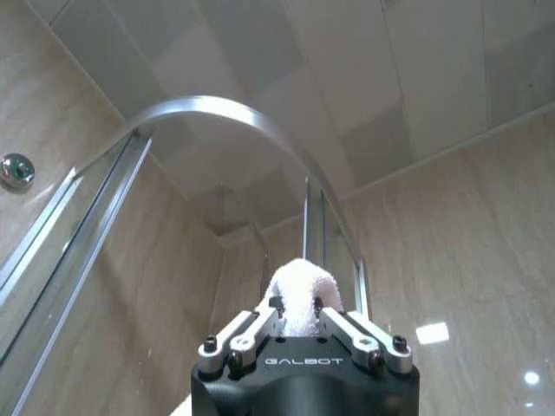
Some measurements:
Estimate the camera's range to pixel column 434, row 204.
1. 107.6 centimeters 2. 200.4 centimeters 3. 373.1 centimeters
1.
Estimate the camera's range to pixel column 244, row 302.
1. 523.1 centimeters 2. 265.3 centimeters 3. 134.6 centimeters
3.
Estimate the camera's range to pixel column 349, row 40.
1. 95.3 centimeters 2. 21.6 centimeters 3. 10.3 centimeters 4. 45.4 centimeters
1.
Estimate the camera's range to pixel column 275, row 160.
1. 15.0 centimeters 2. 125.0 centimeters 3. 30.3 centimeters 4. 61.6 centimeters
2.
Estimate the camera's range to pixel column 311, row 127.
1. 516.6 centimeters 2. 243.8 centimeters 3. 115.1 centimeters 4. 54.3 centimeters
3.
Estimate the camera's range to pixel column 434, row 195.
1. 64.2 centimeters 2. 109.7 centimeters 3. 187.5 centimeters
2.
